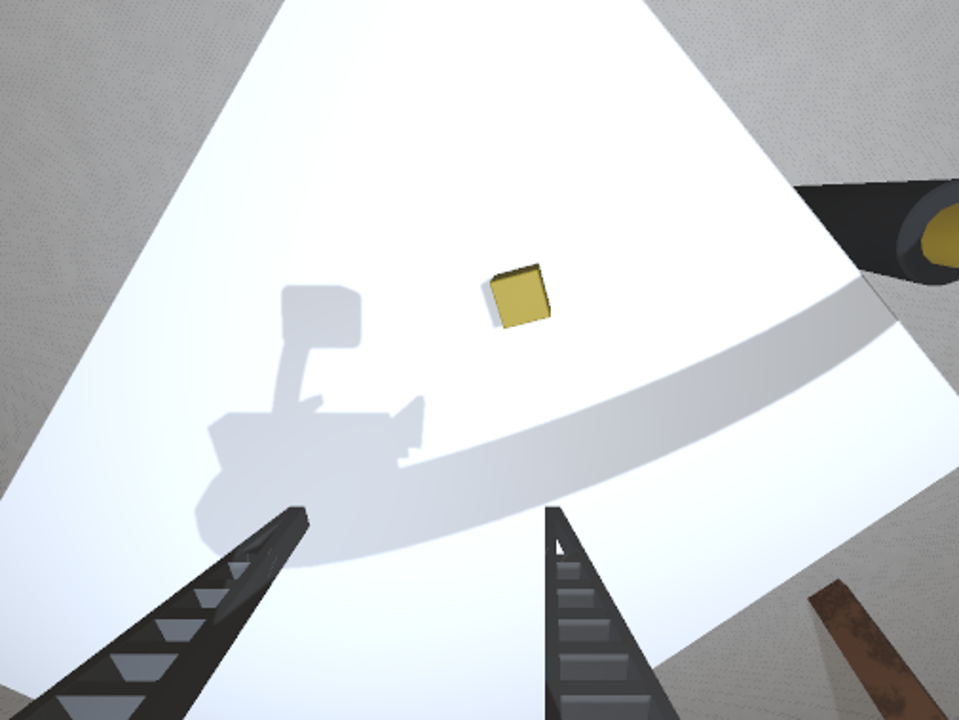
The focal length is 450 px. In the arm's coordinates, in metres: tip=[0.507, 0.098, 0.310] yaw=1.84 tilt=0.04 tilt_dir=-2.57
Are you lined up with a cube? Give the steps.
Cube: at (521, 295)
Where the gripper would land: (508, 305)
Error right in the picture: about 0.011 m
Error up in the picture: about 0.009 m
Picture right, in the arm's axes = (cos(yaw), sin(yaw)) = (cos(1.84), sin(1.84)) = (-0.266, 0.964)
Picture up, in the arm's axes = (-sin(yaw), cos(yaw)) = (-0.964, -0.266)
Move = error right * picture right + error up * picture up = 0.011 * (-0.266, 0.964) + 0.009 * (-0.964, -0.266) = (-0.012, 0.008) m
New position = tip + move = (0.507, 0.098) + (-0.012, 0.008) = (0.495, 0.106) m
Length of the move = sqrt((-0.012)^2 + 0.008^2) = 0.014 m
Lined up (within 0.02 m)? 0.014 < 0.02, so yes
